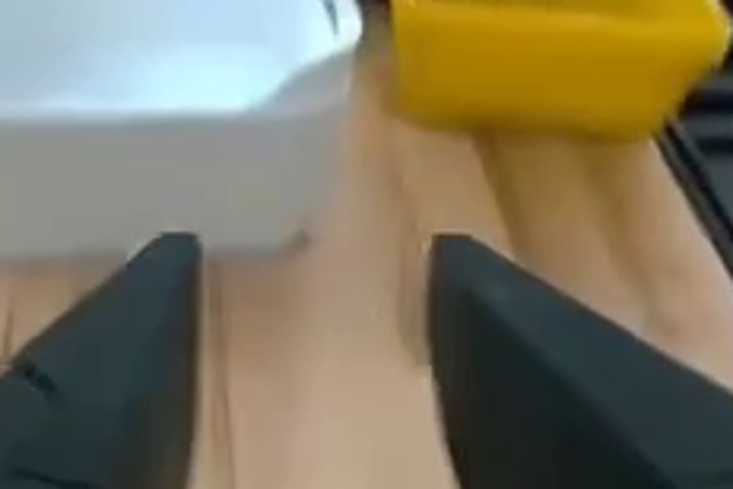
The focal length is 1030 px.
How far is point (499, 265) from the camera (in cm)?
9.6
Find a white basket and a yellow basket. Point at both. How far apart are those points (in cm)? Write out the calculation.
White basket: at (90, 33), depth ≈ 50.9 cm
Yellow basket: at (563, 30), depth ≈ 47.1 cm
Offset in the image plane ≈ 22.2 cm
Depth offset = 50.9 - 47.1 = 3.8 cm
Distance = √(offset in the image plane² + depth offset²) = √(22.2² + 3.8²) = 22.5 cm
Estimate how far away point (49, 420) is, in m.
0.066
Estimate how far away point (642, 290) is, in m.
0.443
